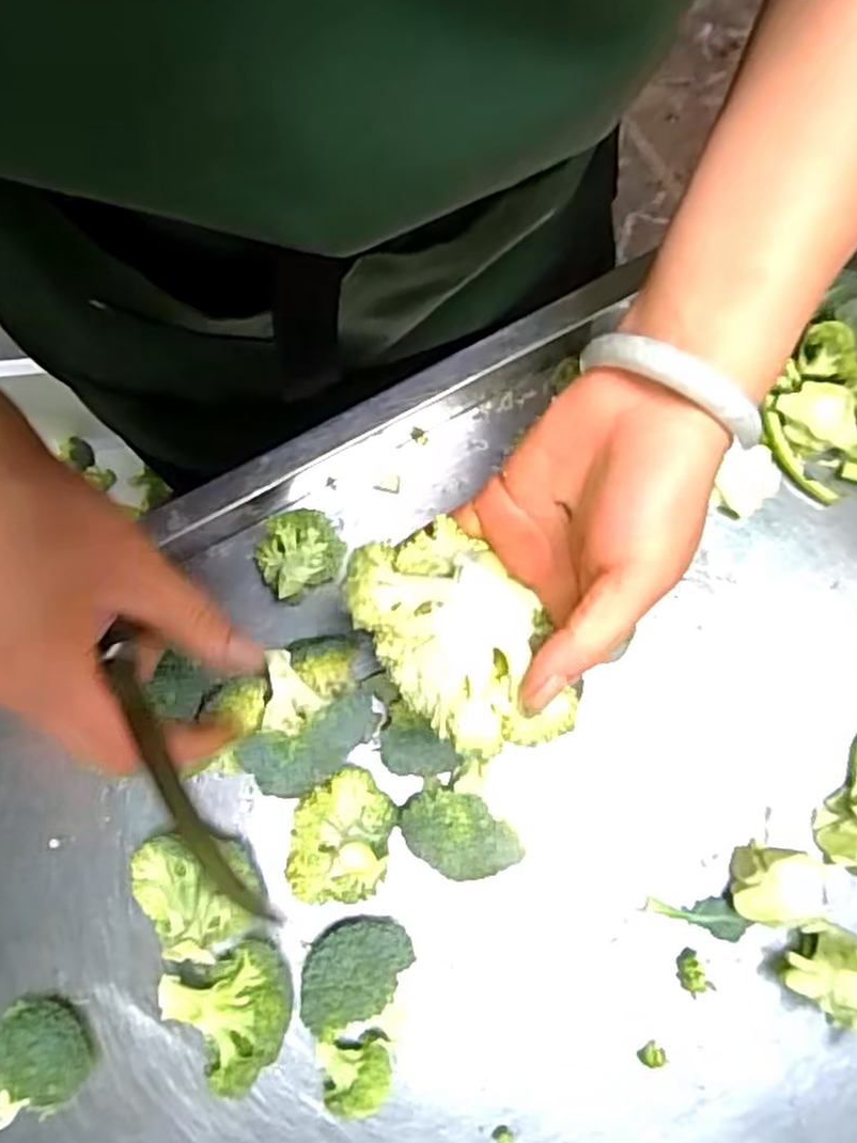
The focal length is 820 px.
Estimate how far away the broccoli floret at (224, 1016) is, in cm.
39.8
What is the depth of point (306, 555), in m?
0.448
